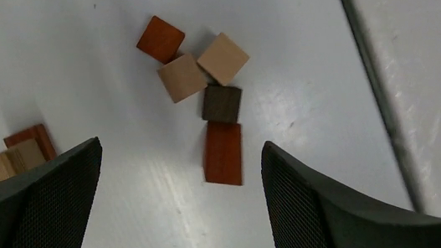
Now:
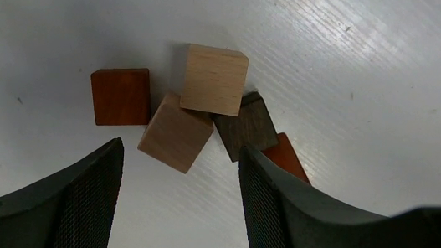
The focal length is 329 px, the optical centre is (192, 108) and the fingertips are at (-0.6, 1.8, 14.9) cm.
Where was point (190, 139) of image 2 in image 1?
[190, 83]
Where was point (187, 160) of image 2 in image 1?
[181, 95]
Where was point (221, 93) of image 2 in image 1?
[224, 66]
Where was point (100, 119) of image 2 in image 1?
[141, 44]
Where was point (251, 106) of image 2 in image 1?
[233, 90]
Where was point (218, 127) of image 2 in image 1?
[207, 91]
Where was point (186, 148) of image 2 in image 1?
[184, 87]
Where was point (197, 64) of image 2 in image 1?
[220, 43]
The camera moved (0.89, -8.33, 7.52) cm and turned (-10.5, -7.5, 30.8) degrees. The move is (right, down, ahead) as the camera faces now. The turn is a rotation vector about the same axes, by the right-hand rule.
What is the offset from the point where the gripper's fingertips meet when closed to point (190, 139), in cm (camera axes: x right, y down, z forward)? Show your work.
Same point in image 1: (190, 83)
Lens distortion: small
Without the rotation = (190, 83) rotated by (10.5, 7.5, -30.8) degrees = (203, 17)
Shift in y = 17 - 139 = -122 px
Pixels from centre = 17 - 108 = -91 px
Depth = (focal length * move down - pixels from centre * move ahead) / shift = (329 * (-8.33) - (-91) * 7.52) / (-122) = (-2740.57 - (-684.32)) / (-122) = -2056.25 / (-122) = 16.9 cm
Right of the camera = (x - centre x) * depth / focal length = (190 - 192) * 16.9 / 329 = -0.1 cm
Down from the camera = (y - centre y) * depth / focal length = (139 - 108) * 16.9 / 329 = 1.6 cm
From the fingertips = (right, down, depth) - fingertips = (-0.1, 1.6, 16.9) - (-0.6, 1.8, 14.9) = (0.5, -0.2, 2.0) cm
Would closing now pinch that exact spot? maybe
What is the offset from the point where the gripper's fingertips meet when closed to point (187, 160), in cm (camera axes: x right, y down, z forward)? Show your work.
Same point in image 1: (181, 95)
Lens distortion: small
Without the rotation = (181, 95) rotated by (10.5, 7.5, -30.8) degrees = (201, 32)
Shift in y = 32 - 160 = -128 px
Pixels from centre = 32 - 108 = -76 px
Depth = (focal length * move down - pixels from centre * move ahead) / shift = (329 * (-8.33) - (-76) * 7.52) / (-128) = (-2740.57 - (-571.52)) / (-128) = -2169.05 / (-128) = 16.9 cm
Right of the camera = (x - centre x) * depth / focal length = (187 - 192) * 16.9 / 329 = -0.3 cm
Down from the camera = (y - centre y) * depth / focal length = (160 - 108) * 16.9 / 329 = 2.7 cm
From the fingertips = (right, down, depth) - fingertips = (-0.3, 2.7, 16.9) - (-0.6, 1.8, 14.9) = (0.3, 0.9, 2.0) cm
Would closing now pinch that exact spot? no
